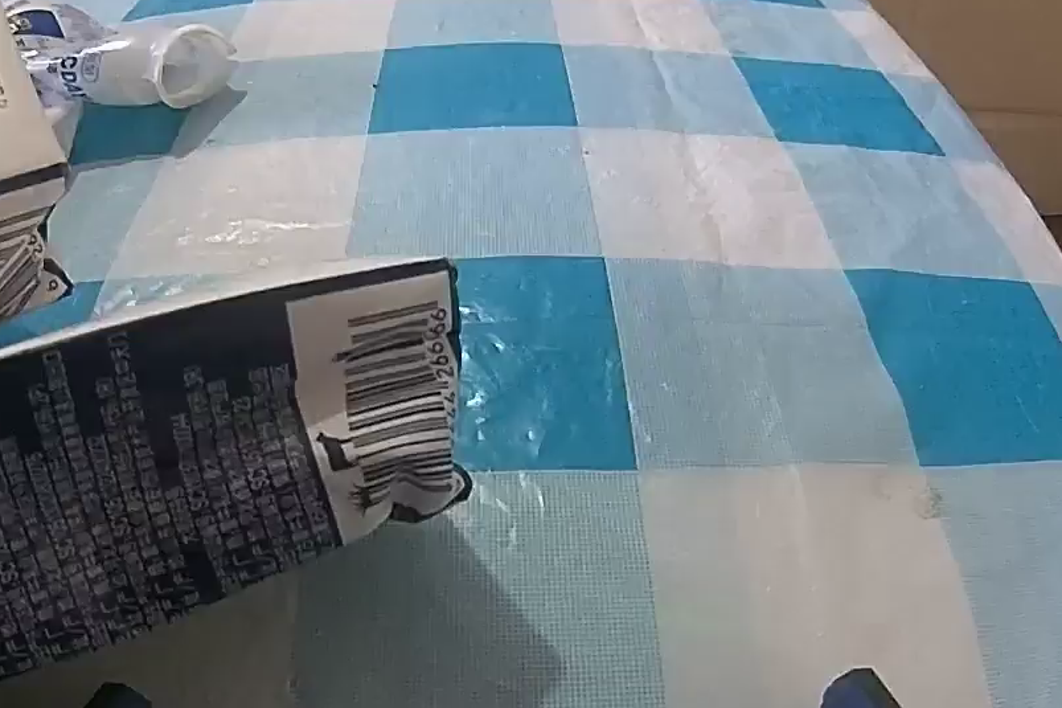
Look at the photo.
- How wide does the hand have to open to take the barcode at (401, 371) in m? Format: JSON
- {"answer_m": 0.014}
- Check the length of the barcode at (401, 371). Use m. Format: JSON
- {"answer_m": 0.023}
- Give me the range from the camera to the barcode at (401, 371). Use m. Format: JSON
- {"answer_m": 0.097}
